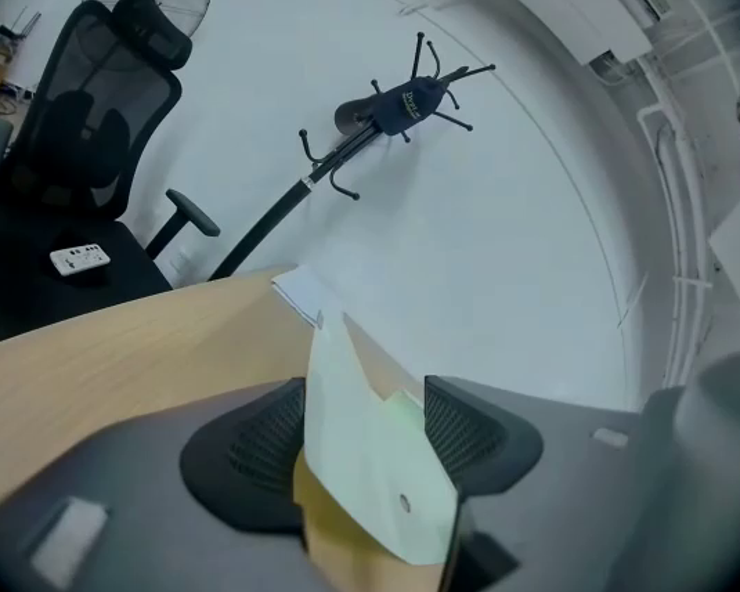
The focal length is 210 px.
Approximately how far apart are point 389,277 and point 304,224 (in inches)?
14.90

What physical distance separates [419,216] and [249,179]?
0.684m

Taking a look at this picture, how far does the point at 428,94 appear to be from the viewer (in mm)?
417

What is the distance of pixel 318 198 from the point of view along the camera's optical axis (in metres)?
0.712

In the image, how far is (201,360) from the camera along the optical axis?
0.160 m

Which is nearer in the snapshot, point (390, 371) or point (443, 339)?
point (390, 371)

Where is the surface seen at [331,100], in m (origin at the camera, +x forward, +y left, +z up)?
(0.625, 0.153, 0.783)

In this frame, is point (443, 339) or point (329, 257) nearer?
point (329, 257)

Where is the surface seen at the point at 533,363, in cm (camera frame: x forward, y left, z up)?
(98.5, -91.2, -39.0)

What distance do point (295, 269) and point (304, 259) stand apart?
12.3 cm

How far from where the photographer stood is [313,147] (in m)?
0.667

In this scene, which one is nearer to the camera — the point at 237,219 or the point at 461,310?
the point at 237,219

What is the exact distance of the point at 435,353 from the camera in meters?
0.891

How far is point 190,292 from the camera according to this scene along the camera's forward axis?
8.32 inches

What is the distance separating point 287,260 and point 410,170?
0.592 m

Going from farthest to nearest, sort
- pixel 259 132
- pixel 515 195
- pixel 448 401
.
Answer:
1. pixel 515 195
2. pixel 259 132
3. pixel 448 401

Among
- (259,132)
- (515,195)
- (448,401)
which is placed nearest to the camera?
(448,401)

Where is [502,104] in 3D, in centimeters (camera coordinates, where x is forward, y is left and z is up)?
(68.0, -66.4, 92.5)

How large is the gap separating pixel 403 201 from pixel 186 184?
0.923m

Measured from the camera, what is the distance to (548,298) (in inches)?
35.88

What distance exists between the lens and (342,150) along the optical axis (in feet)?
1.691

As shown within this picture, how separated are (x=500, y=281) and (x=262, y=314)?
939 millimetres

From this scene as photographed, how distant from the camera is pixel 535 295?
0.897 m
